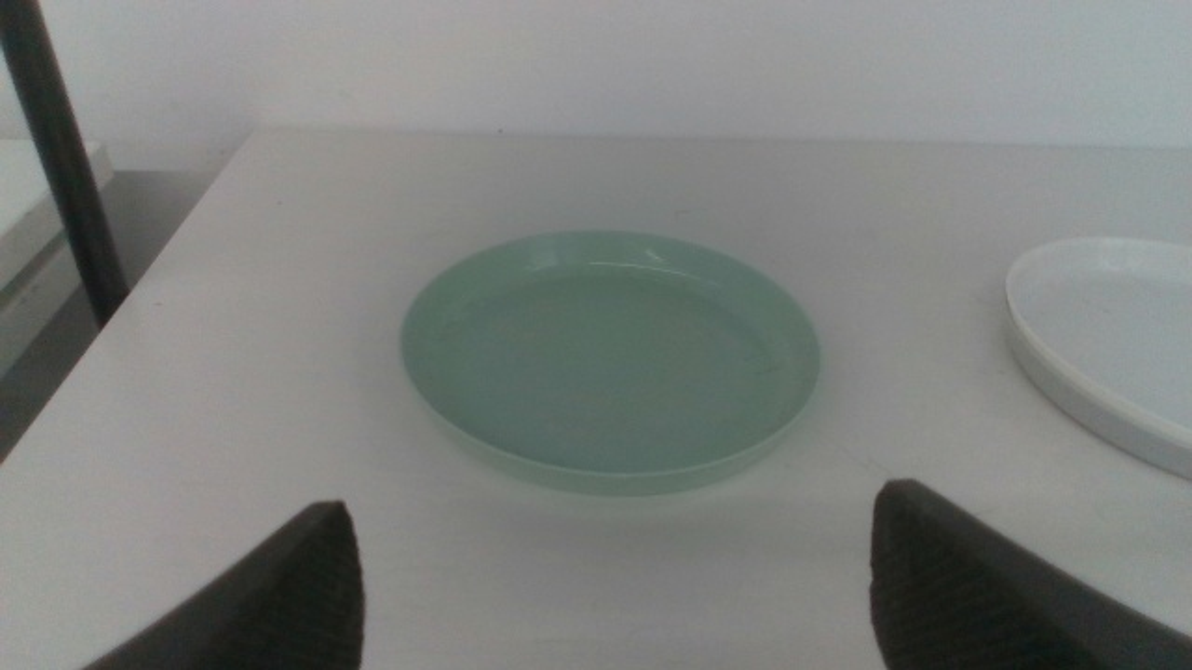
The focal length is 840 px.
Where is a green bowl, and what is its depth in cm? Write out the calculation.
Location: (613, 360)
Endpoints: (434, 281), (786, 422)
Size in the image = √((786 − 434)² + (422 − 281)²) = 379 px
True size ≈ 17.7 cm
Distance = focal length × true size ÷ size in the image = 840 × 17.7 ÷ 379 = 39.2 cm
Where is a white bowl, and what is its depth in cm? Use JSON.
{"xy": [1116, 345], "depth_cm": 40.4}
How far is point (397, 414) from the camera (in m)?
0.348
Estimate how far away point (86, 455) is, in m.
0.323
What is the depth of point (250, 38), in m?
0.569
